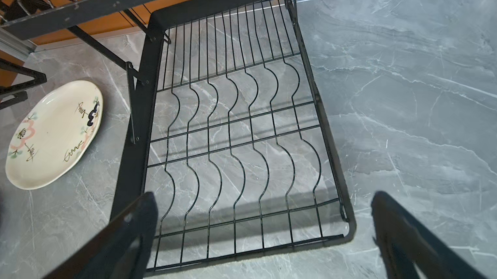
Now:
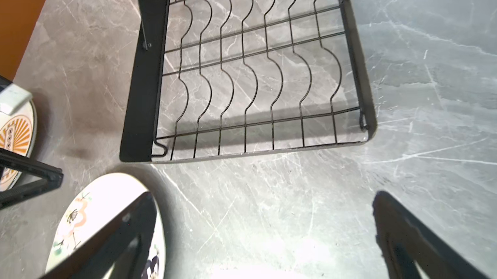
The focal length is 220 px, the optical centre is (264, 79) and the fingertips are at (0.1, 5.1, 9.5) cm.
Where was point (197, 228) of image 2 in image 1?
out of view
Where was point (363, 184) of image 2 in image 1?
[350, 277]
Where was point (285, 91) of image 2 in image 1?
[271, 180]
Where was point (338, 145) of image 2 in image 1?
[323, 239]
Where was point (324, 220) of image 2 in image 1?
out of view
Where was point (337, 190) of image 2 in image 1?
out of view
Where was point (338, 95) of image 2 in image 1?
[319, 184]
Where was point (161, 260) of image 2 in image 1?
out of view
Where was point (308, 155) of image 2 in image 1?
[297, 250]
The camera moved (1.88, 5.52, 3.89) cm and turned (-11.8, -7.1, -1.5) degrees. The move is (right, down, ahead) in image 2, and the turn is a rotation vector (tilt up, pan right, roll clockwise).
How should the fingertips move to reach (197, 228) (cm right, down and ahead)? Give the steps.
In image 1: out of view, so can't triangulate
Estimated depth ≈ 28.4 cm
Right of the camera ≈ -8.6 cm
Down from the camera ≈ 18.0 cm
Offset = (right, down, depth) - fingertips = (-8.6, 18.0, 28.4) - (0.1, 5.1, 9.5) = (-8.7, 12.9, 18.9) cm
Would the fingertips close on that exact spot? no
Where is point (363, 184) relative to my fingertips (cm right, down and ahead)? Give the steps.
In image 1: (350, 277)
Lens distortion: small, but non-square pixels can throw off triangulation
Estimated depth ≈ 24.1 cm
Right of the camera ≈ 10.9 cm
Down from the camera ≈ 10.8 cm
Offset = (right, down, depth) - fingertips = (10.9, 10.8, 24.1) - (0.1, 5.1, 9.5) = (10.8, 5.7, 14.6) cm
Would the fingertips close on that exact spot? no
